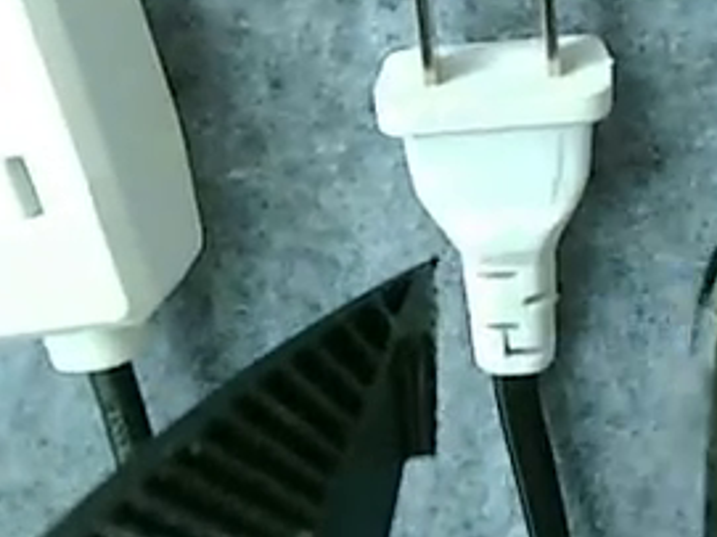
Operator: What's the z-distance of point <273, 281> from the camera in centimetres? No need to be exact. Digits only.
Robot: 15
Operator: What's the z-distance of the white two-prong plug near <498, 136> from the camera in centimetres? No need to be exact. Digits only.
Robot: 12
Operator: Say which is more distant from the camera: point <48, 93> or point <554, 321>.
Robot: point <554, 321>
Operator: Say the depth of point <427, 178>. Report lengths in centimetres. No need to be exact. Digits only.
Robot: 12
